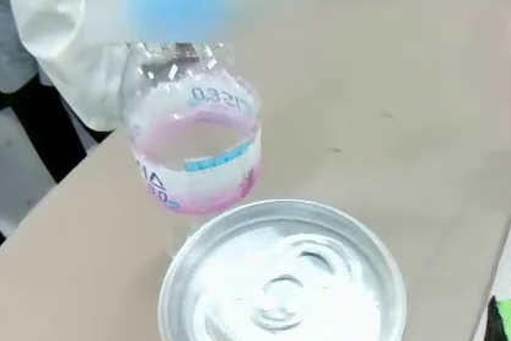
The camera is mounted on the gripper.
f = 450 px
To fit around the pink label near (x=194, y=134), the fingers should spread 5 centimetres.
